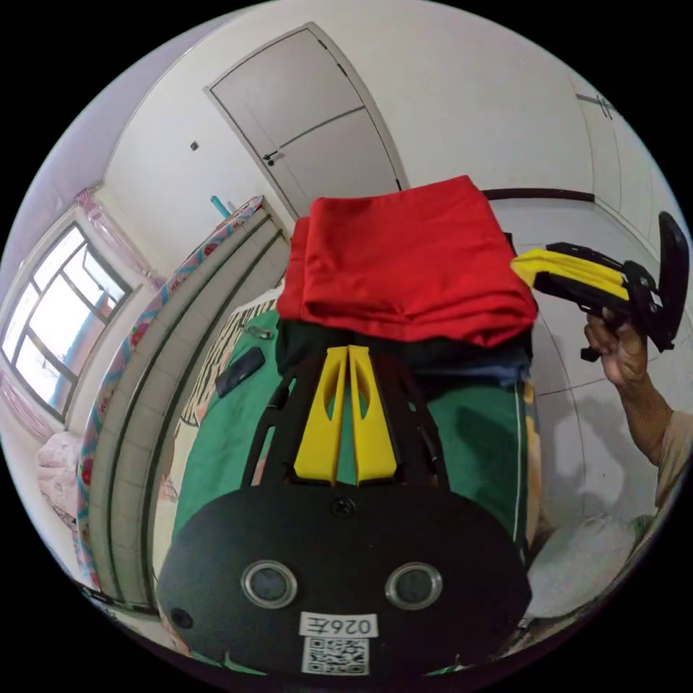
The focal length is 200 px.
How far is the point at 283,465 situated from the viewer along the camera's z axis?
6.2 centimetres

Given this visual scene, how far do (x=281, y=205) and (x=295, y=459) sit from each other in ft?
7.417

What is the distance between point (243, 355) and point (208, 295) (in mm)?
956

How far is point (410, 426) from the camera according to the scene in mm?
76

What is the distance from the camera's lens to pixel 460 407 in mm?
271

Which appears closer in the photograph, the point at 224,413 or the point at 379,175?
the point at 224,413

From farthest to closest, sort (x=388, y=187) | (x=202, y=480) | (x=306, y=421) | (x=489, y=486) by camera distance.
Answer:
(x=388, y=187) > (x=202, y=480) > (x=489, y=486) > (x=306, y=421)

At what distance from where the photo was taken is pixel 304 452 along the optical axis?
0.067 metres

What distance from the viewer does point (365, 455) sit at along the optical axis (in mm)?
67

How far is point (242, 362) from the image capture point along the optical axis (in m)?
0.554

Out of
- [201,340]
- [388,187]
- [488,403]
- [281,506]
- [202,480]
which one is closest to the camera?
[281,506]

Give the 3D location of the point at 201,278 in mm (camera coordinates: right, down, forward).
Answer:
(-993, -499, 1100)

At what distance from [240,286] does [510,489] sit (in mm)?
1787

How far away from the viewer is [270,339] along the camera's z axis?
0.577m

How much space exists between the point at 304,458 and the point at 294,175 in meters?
2.154

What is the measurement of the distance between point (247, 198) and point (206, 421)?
214.8 centimetres

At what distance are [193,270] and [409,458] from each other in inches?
60.74

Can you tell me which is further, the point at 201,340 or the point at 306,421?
the point at 201,340

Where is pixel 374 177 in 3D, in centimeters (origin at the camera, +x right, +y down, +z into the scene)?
(21.7, -151.1, 136.1)

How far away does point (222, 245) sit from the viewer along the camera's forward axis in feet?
4.108

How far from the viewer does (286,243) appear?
6.493 ft

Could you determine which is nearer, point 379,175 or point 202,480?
point 202,480

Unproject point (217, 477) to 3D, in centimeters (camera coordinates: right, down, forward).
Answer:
(-32.2, 30.5, 38.0)
